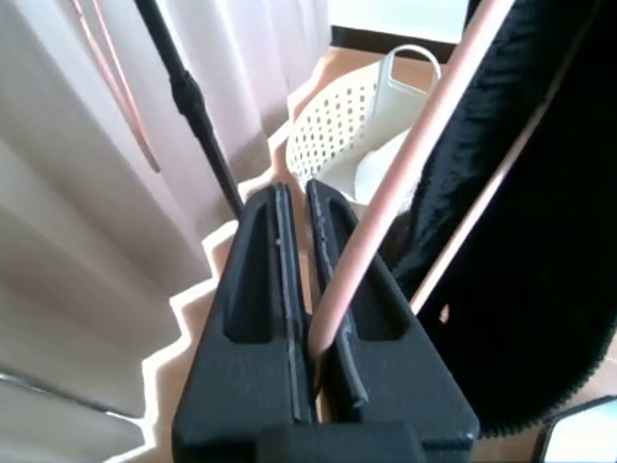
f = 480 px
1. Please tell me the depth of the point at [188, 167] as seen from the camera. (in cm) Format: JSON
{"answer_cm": 110.3}
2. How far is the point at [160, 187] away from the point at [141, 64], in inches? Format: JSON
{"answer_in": 10.4}
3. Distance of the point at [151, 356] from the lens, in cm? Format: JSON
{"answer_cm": 124.8}
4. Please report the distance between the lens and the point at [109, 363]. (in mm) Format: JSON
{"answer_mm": 1082}
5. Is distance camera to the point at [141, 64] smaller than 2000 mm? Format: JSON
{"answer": true}
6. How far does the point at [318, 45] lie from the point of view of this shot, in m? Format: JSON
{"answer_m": 1.602}
